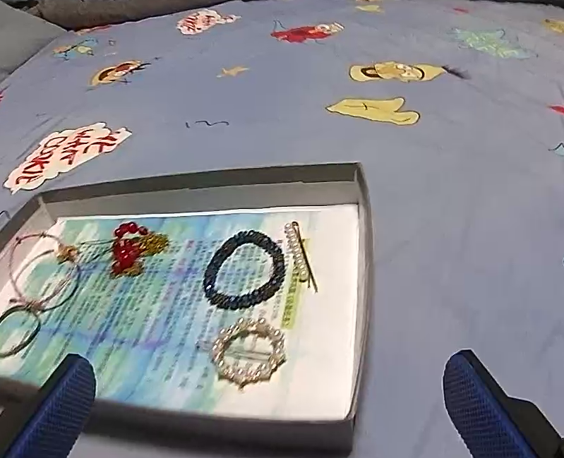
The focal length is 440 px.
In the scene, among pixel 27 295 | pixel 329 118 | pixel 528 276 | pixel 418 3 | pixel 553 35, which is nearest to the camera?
pixel 528 276

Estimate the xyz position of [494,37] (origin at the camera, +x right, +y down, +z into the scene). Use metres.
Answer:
(0.372, -0.335, 0.641)

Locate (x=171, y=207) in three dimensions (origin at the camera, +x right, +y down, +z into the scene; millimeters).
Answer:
(-89, -18, 342)

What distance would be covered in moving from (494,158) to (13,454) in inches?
15.16

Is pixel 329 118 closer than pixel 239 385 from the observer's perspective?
No

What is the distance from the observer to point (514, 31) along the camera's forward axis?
0.664 meters

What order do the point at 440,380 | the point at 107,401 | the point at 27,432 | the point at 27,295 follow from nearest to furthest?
the point at 27,432 → the point at 107,401 → the point at 440,380 → the point at 27,295

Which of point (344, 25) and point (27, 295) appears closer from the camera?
point (27, 295)

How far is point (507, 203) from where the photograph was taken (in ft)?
0.976

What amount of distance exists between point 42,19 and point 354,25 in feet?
3.252

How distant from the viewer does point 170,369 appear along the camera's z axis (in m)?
0.227

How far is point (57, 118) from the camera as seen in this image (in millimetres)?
581

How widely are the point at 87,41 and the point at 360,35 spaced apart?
65.2 cm

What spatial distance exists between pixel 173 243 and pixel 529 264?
0.250 metres

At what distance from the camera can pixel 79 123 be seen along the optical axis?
54.9 centimetres

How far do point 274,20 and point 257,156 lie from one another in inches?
23.02

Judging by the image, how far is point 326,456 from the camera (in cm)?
17.2

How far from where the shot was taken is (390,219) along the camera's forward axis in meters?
0.302

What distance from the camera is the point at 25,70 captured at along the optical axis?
0.826m

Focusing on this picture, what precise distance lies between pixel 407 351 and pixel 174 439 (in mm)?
126

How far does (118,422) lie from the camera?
0.628ft

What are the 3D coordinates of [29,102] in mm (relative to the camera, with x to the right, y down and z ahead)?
(-452, -231, 665)
